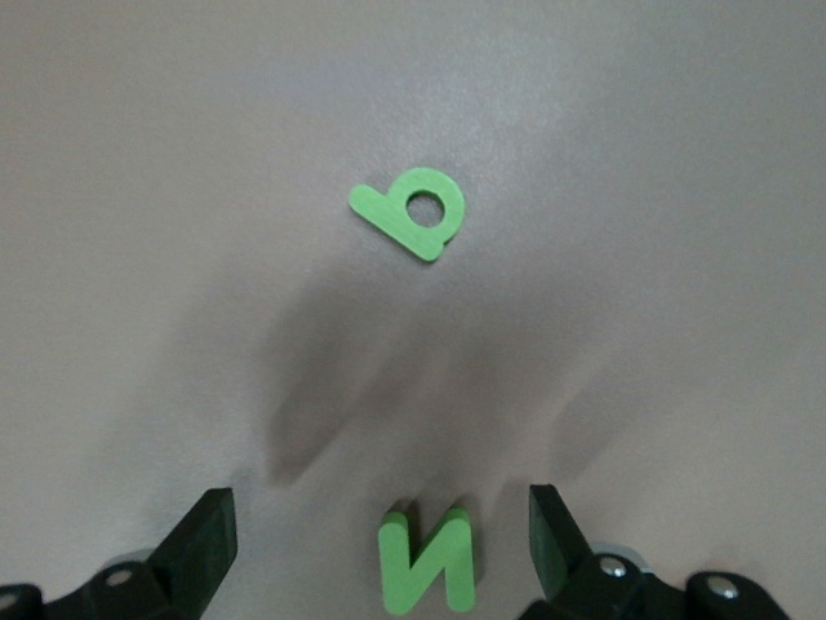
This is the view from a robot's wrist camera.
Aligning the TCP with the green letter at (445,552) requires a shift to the right.
